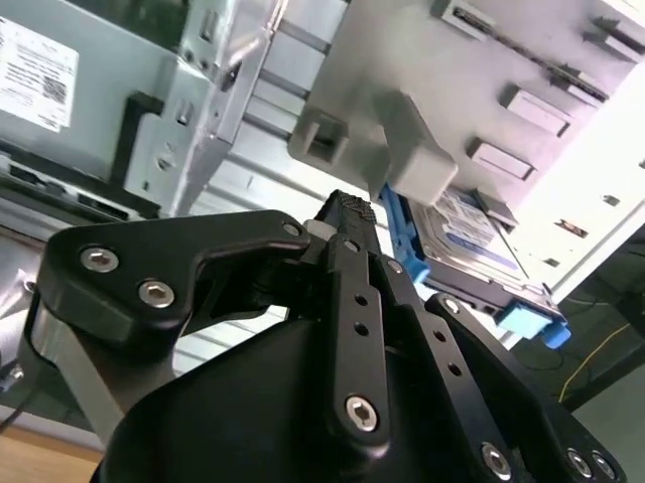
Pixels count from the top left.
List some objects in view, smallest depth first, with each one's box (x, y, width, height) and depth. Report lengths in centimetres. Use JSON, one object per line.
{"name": "blue plastic drive bracket", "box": [498, 301, 73, 48], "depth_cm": 24.5}
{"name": "hard drive", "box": [381, 189, 189, 159], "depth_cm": 25.0}
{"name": "blue plastic drive bracket", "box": [380, 185, 50, 98], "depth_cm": 26.2}
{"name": "grey plastic panel", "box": [305, 0, 329, 208], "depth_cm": 31.7}

